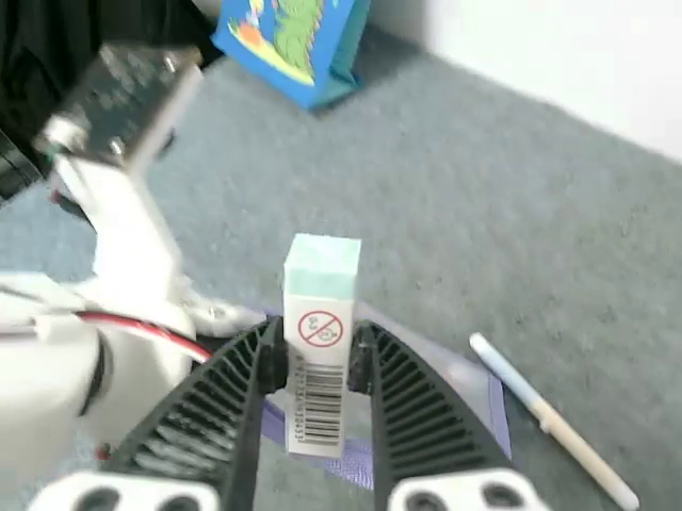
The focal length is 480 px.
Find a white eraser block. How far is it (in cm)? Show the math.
Pixel: (319, 367)
Endpoints: (288, 343), (349, 349)
Apparent span = sqrt((349 - 288)^2 + (349 - 343)^2) = 61 px
True span ≈ 1.6 cm
Distance = focal length * true span / apparent span = 480 * 1.6 / 61 = 12.6 cm
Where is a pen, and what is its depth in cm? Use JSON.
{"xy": [549, 419], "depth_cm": 32.8}
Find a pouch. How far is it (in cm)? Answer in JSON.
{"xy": [474, 382], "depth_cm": 35.3}
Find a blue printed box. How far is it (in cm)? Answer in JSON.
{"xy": [298, 43], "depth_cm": 54.7}
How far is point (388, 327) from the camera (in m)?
0.397
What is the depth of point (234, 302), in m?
0.434
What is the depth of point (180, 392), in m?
0.098
